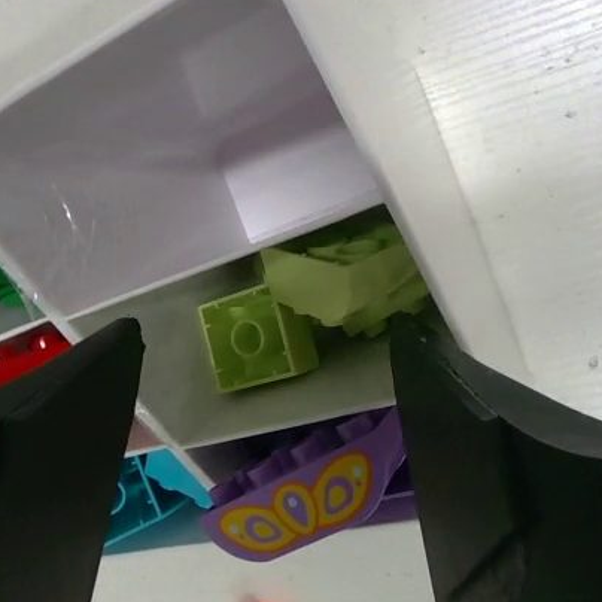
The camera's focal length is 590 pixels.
Input: What lateral offset do the fingertips have to make up to be aligned with the white six-compartment plastic organiser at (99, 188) (mm)? Roughly is fine.
Output: Relative to the jaws, the side-to-side position of the white six-compartment plastic organiser is 52 millimeters to the left.
Input: How far to go forward till I'm level with the white six-compartment plastic organiser (mm)? Roughly is fine.
Output: Along the gripper's pointing direction, the white six-compartment plastic organiser lies ahead of the fingertips by 49 millimeters.
